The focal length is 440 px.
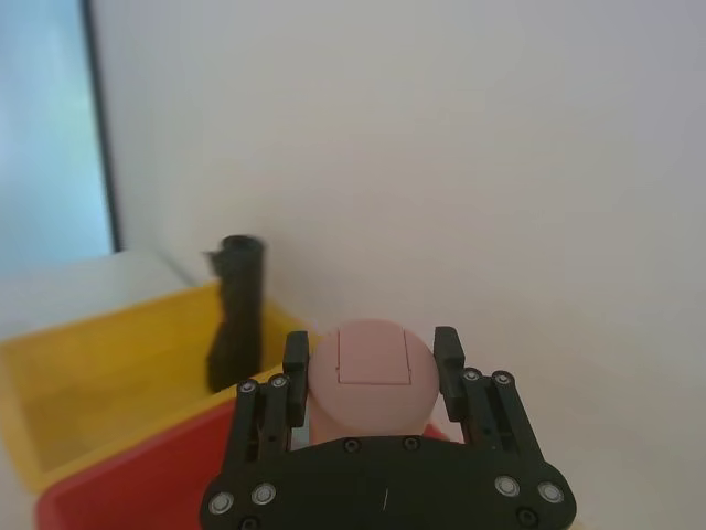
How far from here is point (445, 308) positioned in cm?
31.1

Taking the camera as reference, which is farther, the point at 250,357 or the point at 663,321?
the point at 250,357

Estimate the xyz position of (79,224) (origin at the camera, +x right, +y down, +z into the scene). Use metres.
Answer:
(-0.520, -0.075, 0.813)

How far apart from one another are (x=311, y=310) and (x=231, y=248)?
0.11 m

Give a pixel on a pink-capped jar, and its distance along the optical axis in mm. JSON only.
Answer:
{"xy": [370, 377], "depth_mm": 151}

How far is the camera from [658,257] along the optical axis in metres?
0.20

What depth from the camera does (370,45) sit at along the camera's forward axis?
0.957ft

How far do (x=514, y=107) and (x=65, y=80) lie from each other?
0.78m

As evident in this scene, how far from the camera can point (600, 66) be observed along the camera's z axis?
0.19 m

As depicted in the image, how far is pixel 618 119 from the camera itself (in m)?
0.19

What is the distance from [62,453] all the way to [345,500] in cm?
37.3

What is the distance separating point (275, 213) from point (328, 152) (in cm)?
11.1

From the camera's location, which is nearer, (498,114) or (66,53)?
(498,114)

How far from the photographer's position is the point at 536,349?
0.26 m

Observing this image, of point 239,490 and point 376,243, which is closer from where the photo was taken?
point 239,490

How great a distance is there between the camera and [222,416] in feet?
1.08

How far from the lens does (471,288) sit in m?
0.29

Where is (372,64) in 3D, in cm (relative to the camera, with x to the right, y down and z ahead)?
(1.2, -13.7, 29.6)
